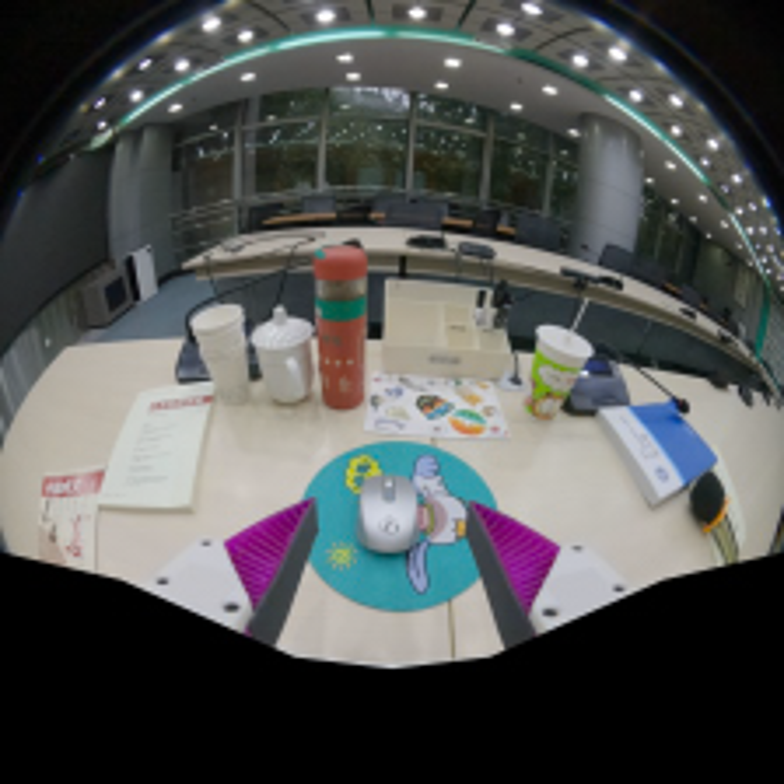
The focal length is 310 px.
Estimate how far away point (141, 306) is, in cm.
286.3
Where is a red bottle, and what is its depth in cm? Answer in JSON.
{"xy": [341, 271], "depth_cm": 33.2}
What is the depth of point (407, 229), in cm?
204.6
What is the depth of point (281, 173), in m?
3.655
